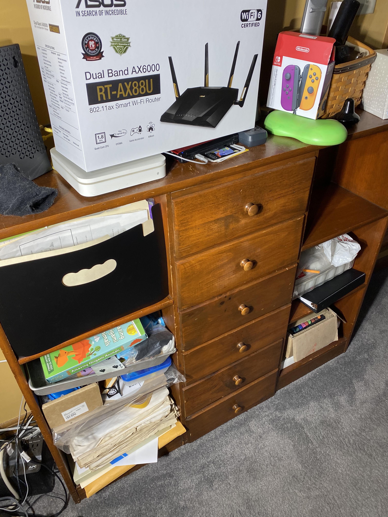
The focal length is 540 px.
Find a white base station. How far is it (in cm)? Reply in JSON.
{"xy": [108, 174], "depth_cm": 89.2}
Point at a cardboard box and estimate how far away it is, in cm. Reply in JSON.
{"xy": [91, 350], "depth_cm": 108.6}
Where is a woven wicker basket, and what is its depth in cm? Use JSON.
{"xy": [348, 80], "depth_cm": 114.4}
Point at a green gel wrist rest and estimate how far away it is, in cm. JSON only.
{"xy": [306, 128], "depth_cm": 106.5}
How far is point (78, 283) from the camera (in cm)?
96.1
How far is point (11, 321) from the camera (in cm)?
93.3
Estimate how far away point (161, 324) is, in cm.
121.4
